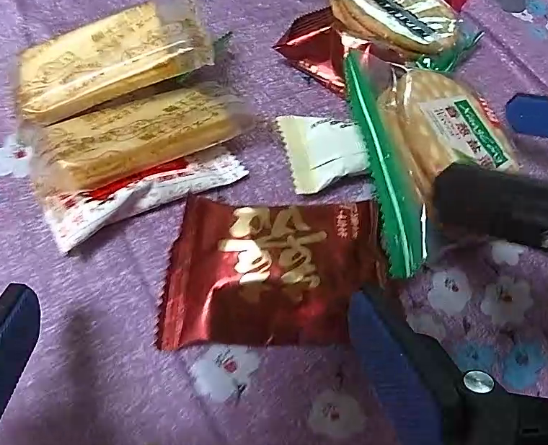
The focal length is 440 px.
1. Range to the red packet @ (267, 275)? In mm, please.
Measured from the camera, the red packet @ (267, 275) is 129 mm away.
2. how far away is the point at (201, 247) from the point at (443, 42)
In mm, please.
The 3D distance between the point at (443, 42) and the point at (201, 247) comes to 171 mm.
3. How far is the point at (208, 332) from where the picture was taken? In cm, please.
The camera is separated from the point at (208, 332) by 12.8 cm.
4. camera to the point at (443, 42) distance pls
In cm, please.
From where the picture was taken, the point at (443, 42) is about 21.1 cm away.
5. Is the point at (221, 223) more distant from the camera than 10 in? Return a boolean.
false
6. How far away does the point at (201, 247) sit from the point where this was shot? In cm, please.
The point at (201, 247) has a depth from the camera of 13.3 cm.
